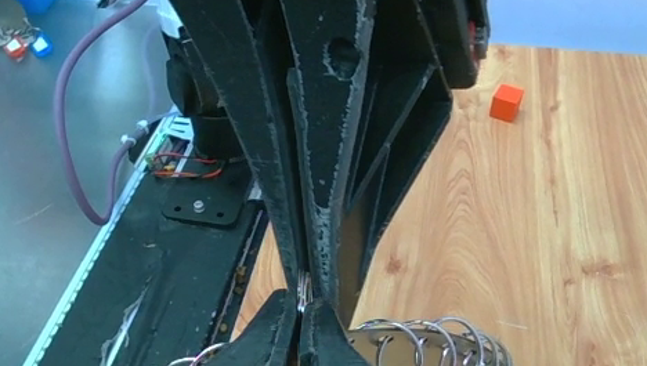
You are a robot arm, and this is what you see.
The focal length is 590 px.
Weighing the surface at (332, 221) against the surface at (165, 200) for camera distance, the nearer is the surface at (332, 221).
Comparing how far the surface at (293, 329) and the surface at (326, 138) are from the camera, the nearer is the surface at (293, 329).
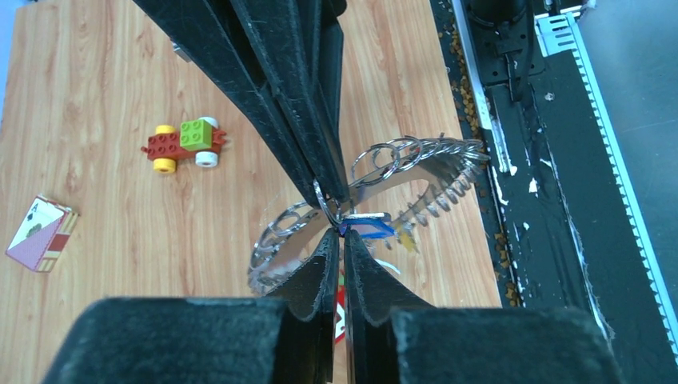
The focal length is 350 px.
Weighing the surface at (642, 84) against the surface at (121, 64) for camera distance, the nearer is the surface at (642, 84).
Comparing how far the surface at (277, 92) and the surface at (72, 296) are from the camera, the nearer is the surface at (277, 92).
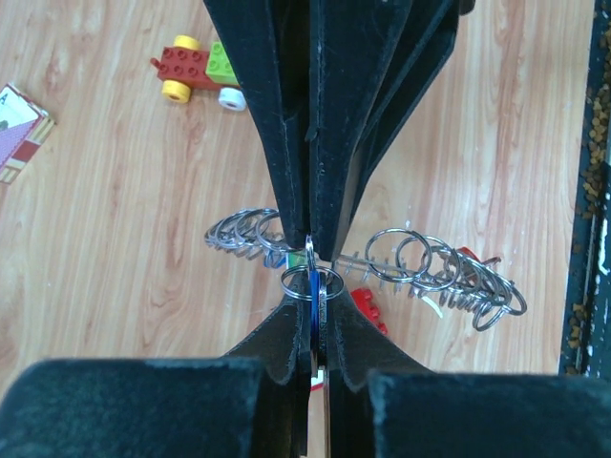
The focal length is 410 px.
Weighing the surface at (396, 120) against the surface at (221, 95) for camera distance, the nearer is the surface at (396, 120).
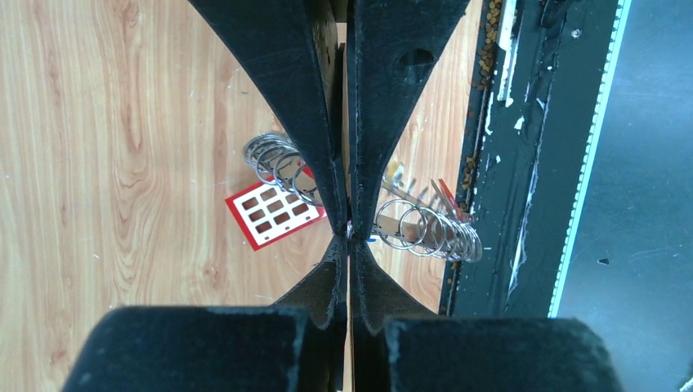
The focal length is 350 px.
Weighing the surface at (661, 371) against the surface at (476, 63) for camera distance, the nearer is the surface at (476, 63).
